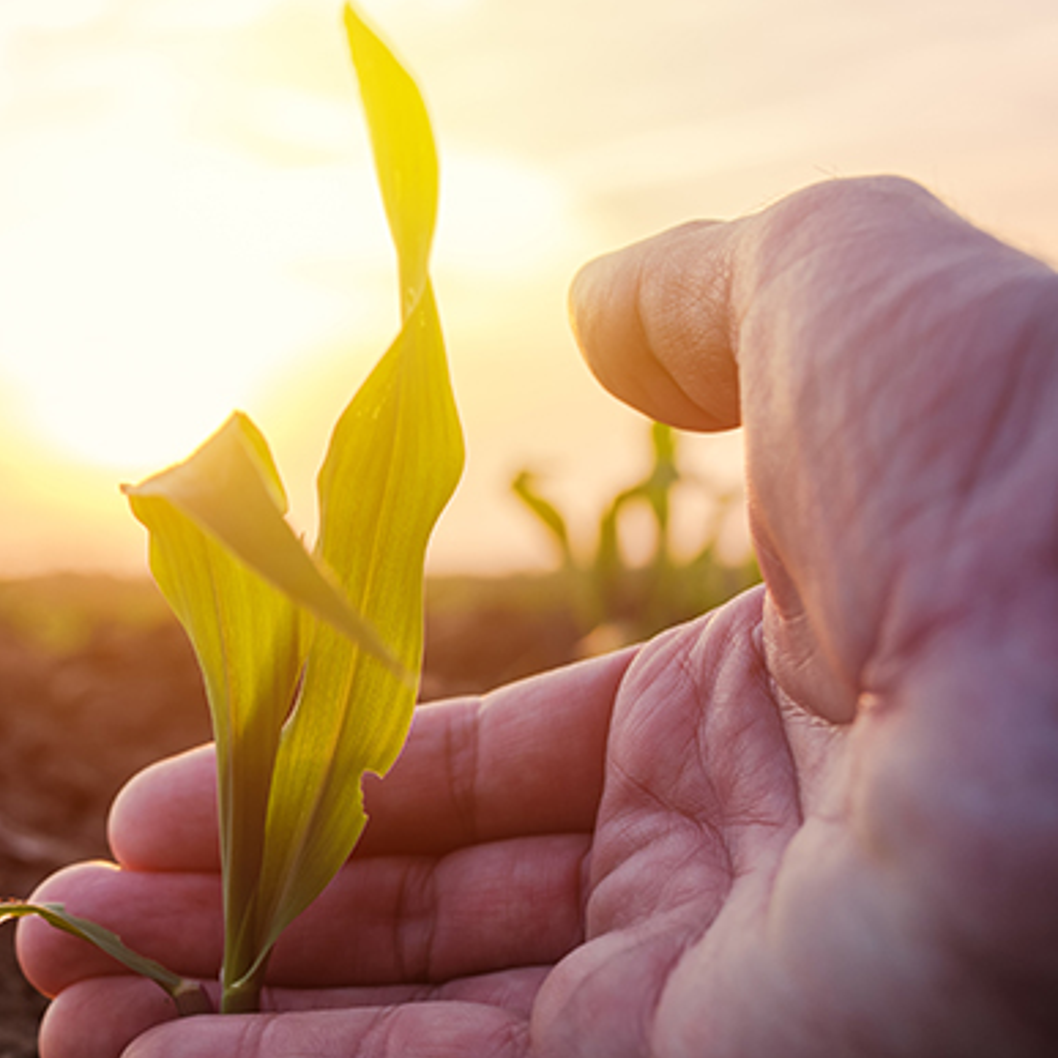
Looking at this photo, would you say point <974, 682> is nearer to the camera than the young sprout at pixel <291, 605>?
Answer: yep
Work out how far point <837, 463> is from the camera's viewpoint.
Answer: approximately 20.9 centimeters
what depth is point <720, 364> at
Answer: approximately 24.1 centimeters
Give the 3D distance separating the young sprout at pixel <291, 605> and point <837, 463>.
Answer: approximately 7.7 centimeters
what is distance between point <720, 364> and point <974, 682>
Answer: approximately 6.7 centimeters
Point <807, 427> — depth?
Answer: approximately 21.3 centimeters
